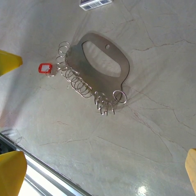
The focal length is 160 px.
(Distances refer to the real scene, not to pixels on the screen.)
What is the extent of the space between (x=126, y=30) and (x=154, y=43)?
0.05m

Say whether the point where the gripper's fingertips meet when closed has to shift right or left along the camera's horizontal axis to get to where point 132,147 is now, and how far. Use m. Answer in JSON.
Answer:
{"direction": "right", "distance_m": 0.044}

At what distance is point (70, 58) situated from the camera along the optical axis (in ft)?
1.02

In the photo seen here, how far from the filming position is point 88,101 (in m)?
0.27

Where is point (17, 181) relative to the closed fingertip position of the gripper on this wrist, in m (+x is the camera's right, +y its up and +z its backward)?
(-0.048, -0.010, 0.005)

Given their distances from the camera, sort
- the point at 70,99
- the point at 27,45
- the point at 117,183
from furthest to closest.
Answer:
the point at 27,45, the point at 70,99, the point at 117,183

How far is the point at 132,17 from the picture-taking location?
23.7cm

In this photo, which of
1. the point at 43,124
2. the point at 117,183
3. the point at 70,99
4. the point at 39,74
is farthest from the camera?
the point at 39,74

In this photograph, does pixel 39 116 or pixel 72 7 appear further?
pixel 39 116

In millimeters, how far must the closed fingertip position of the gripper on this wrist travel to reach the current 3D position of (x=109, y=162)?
161

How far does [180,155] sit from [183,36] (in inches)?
5.68

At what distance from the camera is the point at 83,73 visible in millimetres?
286

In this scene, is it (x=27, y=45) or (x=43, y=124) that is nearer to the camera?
(x=43, y=124)

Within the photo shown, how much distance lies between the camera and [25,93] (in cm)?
39.4

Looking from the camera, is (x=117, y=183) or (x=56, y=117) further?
(x=56, y=117)

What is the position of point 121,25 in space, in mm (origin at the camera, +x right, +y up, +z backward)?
(37, 112, -247)

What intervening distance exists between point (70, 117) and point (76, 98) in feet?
0.12

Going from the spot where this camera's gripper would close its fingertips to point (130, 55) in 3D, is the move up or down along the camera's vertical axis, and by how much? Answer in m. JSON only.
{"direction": "up", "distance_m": 0.097}

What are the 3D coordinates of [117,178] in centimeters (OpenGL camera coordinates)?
(2.9, -11.6, -23.0)

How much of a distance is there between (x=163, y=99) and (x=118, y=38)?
0.12m

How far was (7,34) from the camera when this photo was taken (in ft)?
1.57

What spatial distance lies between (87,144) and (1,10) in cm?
52.6

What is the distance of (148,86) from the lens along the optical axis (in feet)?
0.70

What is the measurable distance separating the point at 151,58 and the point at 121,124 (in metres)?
0.10

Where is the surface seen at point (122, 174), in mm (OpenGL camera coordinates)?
(35, -108, -226)

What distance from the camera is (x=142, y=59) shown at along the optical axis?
0.730 feet

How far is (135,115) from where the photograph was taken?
222 millimetres
